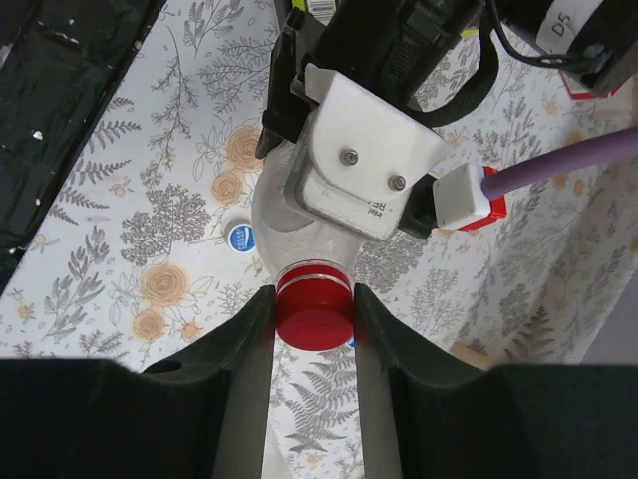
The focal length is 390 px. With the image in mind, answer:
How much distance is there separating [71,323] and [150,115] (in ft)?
0.63

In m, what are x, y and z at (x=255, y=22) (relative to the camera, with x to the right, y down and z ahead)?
(-0.055, -0.191, 0.335)

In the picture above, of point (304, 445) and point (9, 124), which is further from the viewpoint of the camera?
point (304, 445)

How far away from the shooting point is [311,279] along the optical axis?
5.80 inches

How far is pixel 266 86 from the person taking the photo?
350mm

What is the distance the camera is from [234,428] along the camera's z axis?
0.08 meters

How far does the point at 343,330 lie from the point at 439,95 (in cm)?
34.5

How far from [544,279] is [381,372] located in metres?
0.53

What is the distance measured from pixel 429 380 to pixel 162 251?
12.96 inches

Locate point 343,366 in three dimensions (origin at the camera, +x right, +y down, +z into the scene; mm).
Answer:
(27, 140, 446)

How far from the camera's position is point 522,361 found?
0.55 meters

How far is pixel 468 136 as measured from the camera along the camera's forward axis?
434 millimetres

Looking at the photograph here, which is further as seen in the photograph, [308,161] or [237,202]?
[237,202]

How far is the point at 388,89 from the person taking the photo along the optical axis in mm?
181

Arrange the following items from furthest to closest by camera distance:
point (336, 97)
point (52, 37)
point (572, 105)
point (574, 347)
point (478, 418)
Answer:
point (574, 347) → point (572, 105) → point (52, 37) → point (336, 97) → point (478, 418)

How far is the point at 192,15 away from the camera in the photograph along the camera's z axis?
0.32 m

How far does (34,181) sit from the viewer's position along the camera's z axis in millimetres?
310

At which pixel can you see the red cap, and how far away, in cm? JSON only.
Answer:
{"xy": [314, 317], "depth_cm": 14.2}
